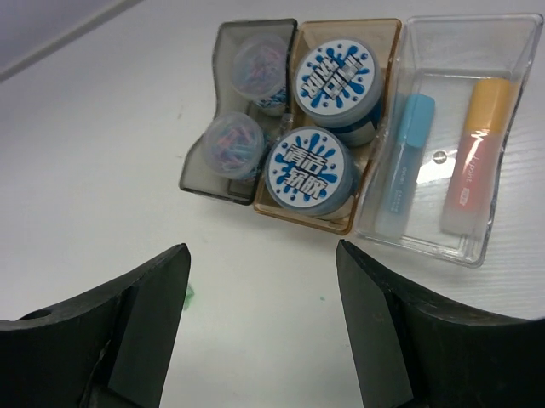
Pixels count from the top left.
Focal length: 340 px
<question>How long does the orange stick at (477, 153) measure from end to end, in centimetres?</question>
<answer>Looks like 12 centimetres.</answer>
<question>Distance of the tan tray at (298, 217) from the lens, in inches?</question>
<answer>I'd say 10 inches.</answer>
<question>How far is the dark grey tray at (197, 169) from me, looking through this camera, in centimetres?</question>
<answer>Close to 30 centimetres.</answer>
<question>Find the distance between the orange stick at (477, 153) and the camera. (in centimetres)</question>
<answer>The camera is 24 centimetres from the orange stick at (477, 153).</answer>
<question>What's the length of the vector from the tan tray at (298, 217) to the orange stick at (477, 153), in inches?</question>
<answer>Somewhere around 5 inches.</answer>
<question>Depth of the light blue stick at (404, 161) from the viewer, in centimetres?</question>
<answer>26 centimetres.</answer>
